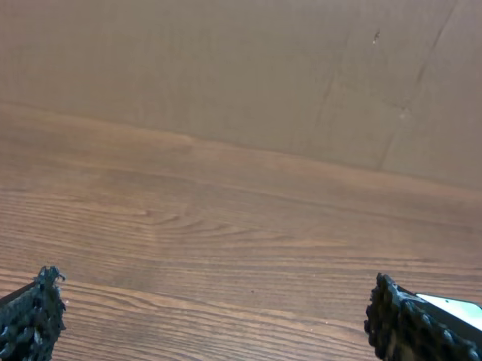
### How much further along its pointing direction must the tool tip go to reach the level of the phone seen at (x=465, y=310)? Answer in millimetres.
It's 175 millimetres.

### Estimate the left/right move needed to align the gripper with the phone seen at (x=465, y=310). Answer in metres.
Something like 0.258 metres right.

